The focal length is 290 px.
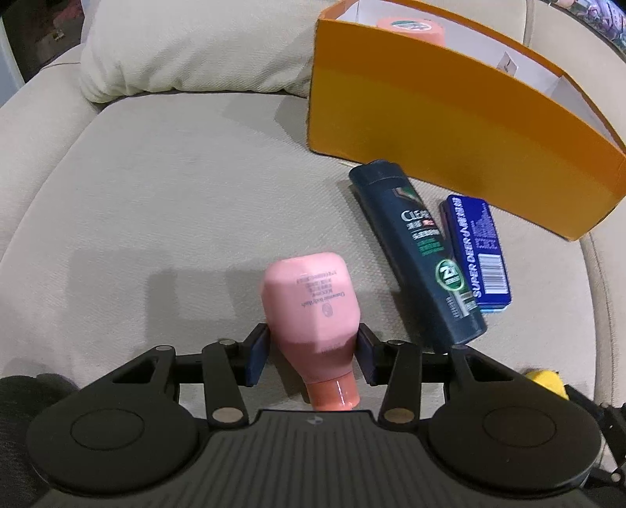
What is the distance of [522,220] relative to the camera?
0.21m

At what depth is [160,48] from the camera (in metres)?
0.24

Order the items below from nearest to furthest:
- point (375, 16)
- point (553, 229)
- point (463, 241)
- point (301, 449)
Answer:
point (301, 449) < point (463, 241) < point (553, 229) < point (375, 16)

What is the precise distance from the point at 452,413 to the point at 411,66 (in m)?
0.18

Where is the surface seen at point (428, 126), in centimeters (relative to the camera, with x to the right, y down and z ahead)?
(7.7, -9.4, 17.4)

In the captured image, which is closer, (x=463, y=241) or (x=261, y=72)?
(x=463, y=241)

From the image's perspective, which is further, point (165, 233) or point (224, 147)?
point (224, 147)

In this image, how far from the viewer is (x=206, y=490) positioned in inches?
1.48

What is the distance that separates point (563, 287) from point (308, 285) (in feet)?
0.75

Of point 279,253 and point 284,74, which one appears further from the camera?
point 284,74

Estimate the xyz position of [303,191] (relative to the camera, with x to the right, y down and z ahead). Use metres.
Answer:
(-0.009, -0.054, 0.215)

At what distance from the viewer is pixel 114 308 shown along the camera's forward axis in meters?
0.17

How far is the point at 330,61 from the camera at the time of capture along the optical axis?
0.15 metres

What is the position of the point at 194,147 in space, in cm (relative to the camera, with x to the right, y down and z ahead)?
(-11.3, -10.9, 24.0)

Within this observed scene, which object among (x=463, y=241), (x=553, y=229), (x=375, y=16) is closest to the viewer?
(x=463, y=241)

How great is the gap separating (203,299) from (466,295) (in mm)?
157

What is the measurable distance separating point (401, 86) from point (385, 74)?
0.01 meters

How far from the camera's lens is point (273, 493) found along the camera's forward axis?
3.9cm

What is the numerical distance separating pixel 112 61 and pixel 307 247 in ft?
1.23

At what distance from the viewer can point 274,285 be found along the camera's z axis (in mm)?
129

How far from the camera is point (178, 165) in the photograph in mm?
230

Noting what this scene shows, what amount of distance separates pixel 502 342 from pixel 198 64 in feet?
1.29

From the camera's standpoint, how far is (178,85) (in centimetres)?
28.0
